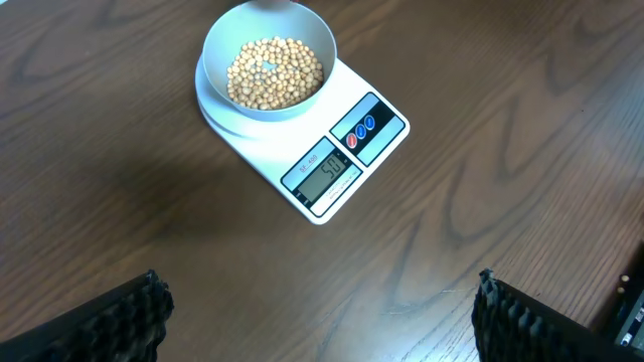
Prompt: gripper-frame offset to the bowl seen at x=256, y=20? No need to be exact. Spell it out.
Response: sixty-eight millimetres left, seventy-three millimetres up and two hundred ninety millimetres forward

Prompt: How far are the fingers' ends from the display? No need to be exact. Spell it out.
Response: two hundred forty-six millimetres

